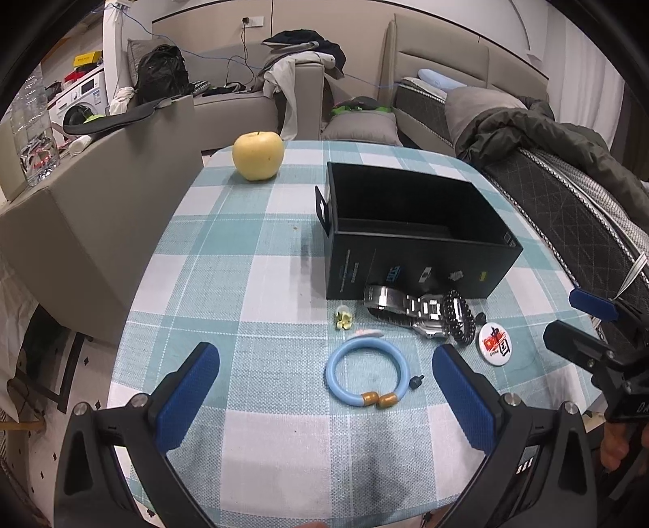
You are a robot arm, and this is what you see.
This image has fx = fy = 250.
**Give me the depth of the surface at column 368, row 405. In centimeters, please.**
Its depth is about 15.2 centimeters.

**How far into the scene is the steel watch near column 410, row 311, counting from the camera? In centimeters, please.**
Approximately 18.8 centimeters.

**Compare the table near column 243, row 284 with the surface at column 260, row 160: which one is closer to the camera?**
The table near column 243, row 284 is closest.

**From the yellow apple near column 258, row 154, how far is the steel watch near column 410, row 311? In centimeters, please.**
Estimated: 26.8 centimeters.

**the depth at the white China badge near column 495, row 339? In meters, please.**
About 0.183 meters from the camera.

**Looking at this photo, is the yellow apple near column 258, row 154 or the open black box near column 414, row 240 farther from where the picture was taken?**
The yellow apple is farther.

